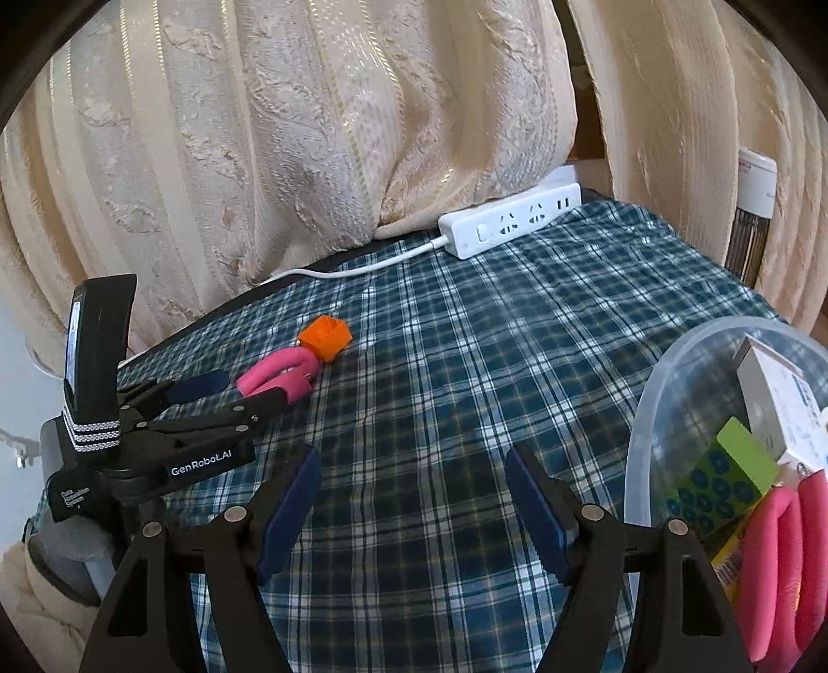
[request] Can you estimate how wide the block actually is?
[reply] 3.4 cm
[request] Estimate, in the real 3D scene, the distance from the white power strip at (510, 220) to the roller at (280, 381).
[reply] 27.0 cm
